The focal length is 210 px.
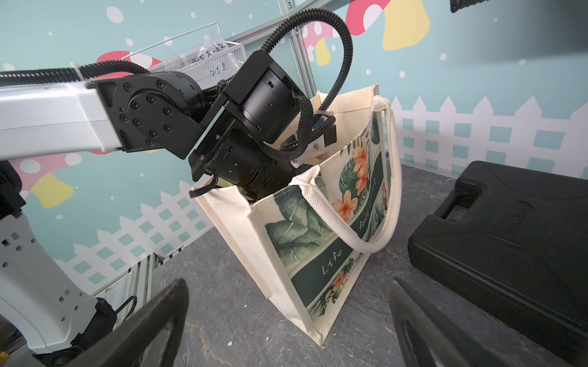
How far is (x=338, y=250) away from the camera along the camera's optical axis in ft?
0.93

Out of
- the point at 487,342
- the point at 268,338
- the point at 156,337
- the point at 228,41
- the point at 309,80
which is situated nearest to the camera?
the point at 156,337

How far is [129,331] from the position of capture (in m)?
0.07

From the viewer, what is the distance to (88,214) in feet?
1.81

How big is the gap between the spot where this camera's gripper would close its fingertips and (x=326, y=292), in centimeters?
23.6

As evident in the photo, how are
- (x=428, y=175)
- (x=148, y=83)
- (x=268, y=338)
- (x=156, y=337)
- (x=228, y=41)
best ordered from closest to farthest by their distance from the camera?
(x=156, y=337), (x=148, y=83), (x=268, y=338), (x=428, y=175), (x=228, y=41)

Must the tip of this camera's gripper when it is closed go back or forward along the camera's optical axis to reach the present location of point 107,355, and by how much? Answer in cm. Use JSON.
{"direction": "back", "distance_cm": 3.8}

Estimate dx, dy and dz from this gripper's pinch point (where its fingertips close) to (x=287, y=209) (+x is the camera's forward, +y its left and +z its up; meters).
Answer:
(0.121, 0.003, 0.020)

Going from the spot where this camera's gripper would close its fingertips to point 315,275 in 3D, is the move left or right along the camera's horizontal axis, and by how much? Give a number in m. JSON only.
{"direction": "right", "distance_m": 0.034}

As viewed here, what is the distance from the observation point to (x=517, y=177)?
0.34 metres

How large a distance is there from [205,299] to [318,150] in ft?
1.31

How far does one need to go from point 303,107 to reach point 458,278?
30.1cm

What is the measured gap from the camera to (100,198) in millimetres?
555

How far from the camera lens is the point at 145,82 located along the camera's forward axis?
173 mm

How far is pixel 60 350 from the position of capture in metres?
0.32

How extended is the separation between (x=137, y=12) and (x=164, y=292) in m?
0.66

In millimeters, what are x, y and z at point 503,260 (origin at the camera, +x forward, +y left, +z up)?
(257, -268, -97)

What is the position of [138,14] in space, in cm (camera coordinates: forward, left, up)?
(49.1, 36.0, 36.4)

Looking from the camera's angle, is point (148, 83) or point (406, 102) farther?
point (406, 102)

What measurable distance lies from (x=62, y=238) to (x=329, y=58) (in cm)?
88.6

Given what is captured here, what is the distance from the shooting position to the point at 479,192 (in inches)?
13.68

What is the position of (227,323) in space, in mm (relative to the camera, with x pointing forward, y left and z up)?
(392, 117, -259)

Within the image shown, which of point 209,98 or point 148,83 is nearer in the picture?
point 148,83

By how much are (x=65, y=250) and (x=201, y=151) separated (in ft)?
2.11

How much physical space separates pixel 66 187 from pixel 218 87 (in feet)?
1.91

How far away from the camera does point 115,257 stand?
61.3 centimetres

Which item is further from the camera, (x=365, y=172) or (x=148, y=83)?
(x=365, y=172)
